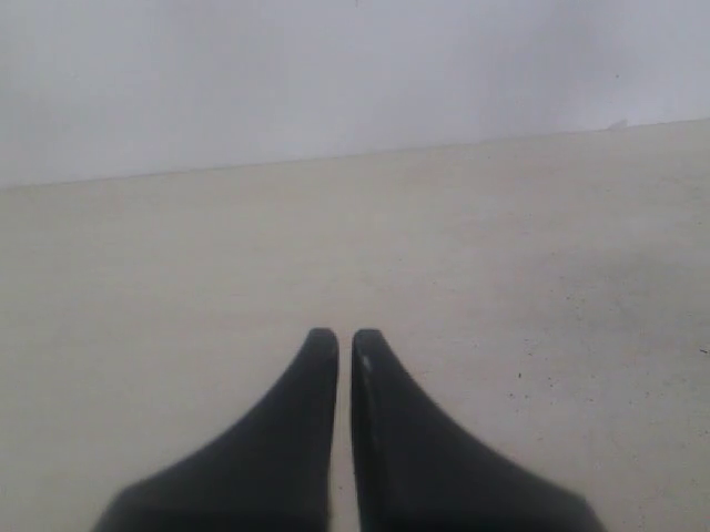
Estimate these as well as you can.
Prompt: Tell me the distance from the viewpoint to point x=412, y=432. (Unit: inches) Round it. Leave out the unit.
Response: 3

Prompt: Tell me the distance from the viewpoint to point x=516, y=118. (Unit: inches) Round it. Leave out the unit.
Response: 27

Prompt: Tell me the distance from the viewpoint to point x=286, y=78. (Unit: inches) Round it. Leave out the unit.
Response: 25

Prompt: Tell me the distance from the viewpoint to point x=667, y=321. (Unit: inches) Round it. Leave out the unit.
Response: 15

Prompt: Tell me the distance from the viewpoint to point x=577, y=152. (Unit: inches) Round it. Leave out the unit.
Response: 25

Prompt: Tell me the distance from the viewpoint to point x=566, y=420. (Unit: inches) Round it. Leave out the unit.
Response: 13

